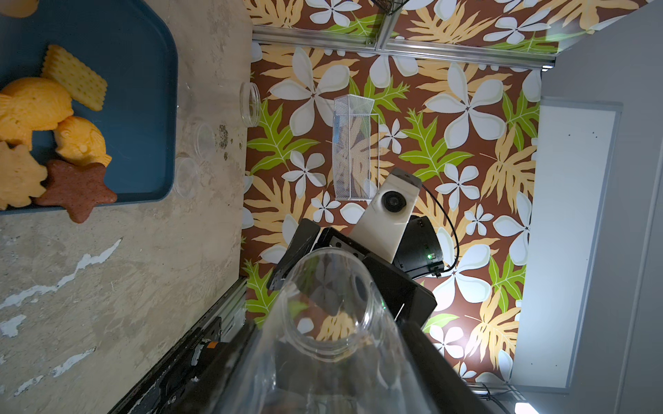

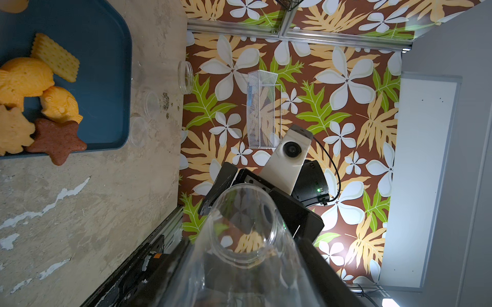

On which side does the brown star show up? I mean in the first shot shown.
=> Left
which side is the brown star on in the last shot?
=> Left
